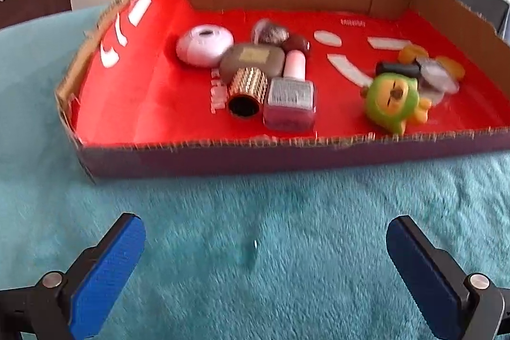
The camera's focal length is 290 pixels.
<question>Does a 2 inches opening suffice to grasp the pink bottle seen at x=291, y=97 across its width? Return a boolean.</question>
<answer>true</answer>
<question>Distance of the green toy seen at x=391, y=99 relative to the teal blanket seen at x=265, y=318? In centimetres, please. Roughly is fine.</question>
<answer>About 16 centimetres.</answer>
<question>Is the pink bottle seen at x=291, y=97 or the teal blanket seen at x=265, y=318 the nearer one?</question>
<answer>Should be the teal blanket.</answer>
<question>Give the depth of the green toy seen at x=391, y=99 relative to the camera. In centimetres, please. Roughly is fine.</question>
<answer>19 centimetres.</answer>
